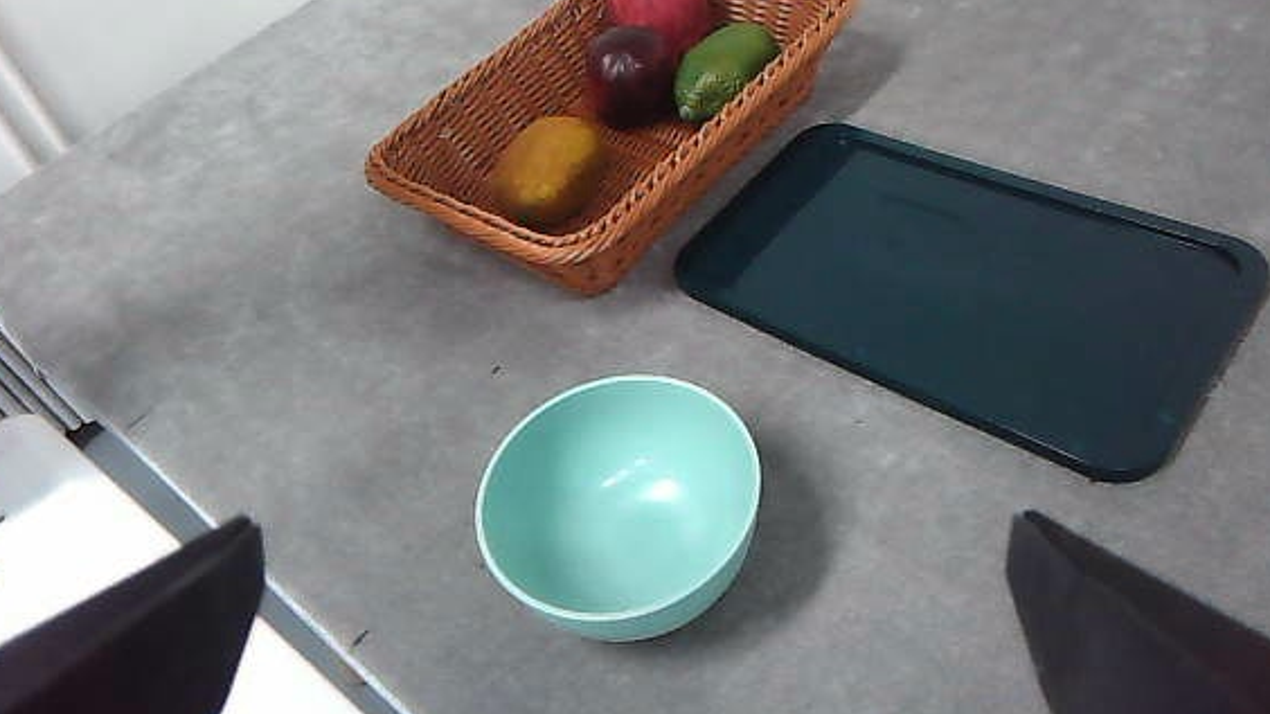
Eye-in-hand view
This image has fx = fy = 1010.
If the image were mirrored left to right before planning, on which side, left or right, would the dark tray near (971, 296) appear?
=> Left
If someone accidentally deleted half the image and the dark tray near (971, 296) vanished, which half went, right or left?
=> Right
